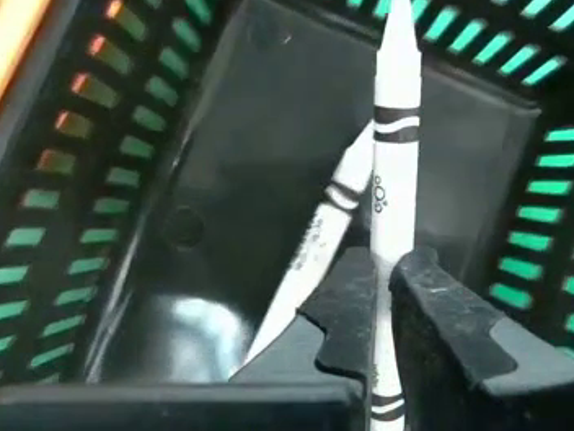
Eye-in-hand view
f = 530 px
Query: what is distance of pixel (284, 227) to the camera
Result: 135 millimetres
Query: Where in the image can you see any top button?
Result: I'd need a view that shows the top button, and this one doesn't.
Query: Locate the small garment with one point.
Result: I can't see the small garment here.
